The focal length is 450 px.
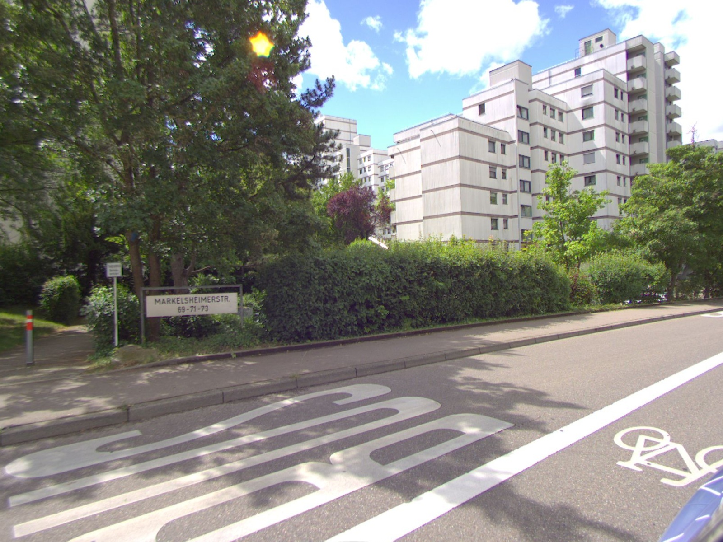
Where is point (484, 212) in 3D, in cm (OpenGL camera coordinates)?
(1306, 602, -4793)

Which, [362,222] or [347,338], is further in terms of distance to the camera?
[362,222]

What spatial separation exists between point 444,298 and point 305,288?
4.22 metres

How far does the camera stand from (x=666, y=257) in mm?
22034

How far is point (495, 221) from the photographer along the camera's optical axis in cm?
4999

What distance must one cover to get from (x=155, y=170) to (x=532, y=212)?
1984 inches

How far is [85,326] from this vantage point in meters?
7.91

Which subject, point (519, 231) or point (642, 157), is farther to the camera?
point (642, 157)

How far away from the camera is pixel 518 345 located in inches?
361

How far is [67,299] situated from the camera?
67.5ft

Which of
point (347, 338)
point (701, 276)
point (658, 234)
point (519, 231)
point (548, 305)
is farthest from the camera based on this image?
point (519, 231)

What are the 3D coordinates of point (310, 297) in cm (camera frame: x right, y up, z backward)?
(-95, -48, -833)

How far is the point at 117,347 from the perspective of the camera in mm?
7023

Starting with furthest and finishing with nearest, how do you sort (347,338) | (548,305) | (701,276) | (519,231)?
(519,231)
(701,276)
(548,305)
(347,338)

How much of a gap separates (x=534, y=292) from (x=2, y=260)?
24.5 metres

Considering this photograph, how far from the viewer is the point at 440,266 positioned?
36.0 feet

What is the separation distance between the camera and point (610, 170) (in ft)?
183

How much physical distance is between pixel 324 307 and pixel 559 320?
772 centimetres

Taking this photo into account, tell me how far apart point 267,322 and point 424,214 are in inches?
1658

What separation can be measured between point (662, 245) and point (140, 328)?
22.9 metres

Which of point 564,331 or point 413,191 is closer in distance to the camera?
point 564,331

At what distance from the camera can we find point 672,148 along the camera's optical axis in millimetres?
22004

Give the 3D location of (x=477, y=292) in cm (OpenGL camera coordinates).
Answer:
(308, -55, -1196)
